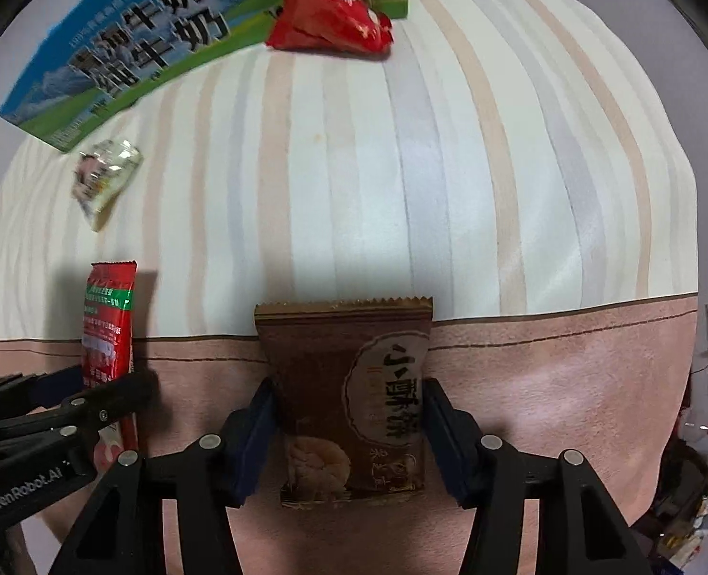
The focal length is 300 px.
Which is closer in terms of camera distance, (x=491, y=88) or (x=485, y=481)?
(x=485, y=481)

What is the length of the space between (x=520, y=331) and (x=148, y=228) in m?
0.176

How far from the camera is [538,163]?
0.346ft

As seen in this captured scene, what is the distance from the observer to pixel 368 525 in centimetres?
10.4

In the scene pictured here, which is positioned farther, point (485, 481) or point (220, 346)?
point (220, 346)

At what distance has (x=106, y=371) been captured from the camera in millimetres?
99

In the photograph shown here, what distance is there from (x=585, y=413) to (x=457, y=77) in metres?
0.170

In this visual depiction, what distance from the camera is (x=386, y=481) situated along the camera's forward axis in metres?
0.099

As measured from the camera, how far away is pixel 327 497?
0.097 metres

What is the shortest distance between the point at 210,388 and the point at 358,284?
0.080 m

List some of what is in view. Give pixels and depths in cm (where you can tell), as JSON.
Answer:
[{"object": "red sachet", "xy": [107, 327], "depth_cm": 10.1}, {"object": "red bag", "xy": [332, 18]}]

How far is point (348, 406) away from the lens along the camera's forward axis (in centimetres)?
9.8

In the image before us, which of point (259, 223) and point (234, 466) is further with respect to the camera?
point (259, 223)

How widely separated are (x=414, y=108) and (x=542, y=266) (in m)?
0.087

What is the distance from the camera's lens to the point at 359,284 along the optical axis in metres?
0.111

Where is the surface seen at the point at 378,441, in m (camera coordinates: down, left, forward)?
(0.057, -0.009, 0.099)

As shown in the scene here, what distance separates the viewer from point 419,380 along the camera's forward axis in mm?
97

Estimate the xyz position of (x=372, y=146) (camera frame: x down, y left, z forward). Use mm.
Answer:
(-58, -8, 112)
